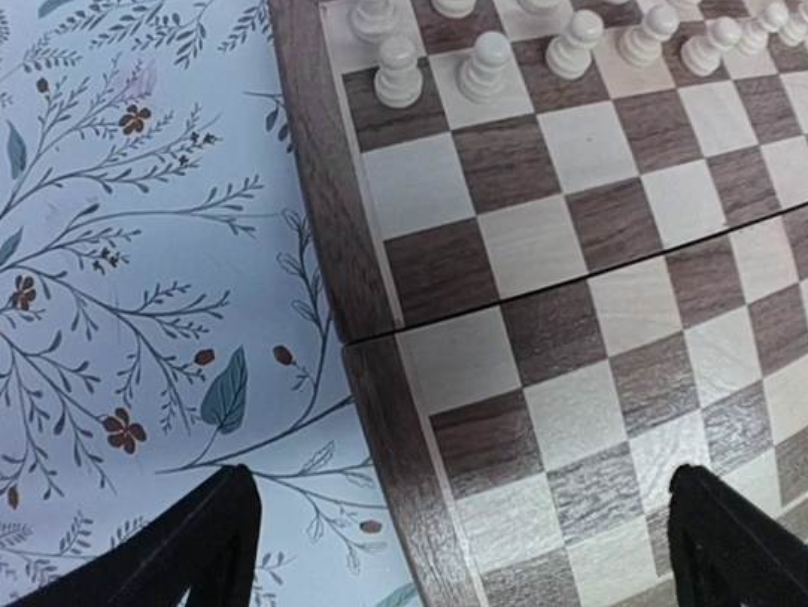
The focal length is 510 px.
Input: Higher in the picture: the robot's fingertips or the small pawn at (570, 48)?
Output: The small pawn at (570, 48)
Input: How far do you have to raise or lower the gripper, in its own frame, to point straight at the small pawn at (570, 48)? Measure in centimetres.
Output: 7.7 cm up
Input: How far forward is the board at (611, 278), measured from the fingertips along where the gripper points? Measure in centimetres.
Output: 8.2 cm
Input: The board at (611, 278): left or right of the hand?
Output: Right
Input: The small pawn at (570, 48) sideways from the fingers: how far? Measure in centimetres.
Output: 3.7 cm right
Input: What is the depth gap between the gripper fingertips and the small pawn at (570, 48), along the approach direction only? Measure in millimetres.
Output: 115 mm
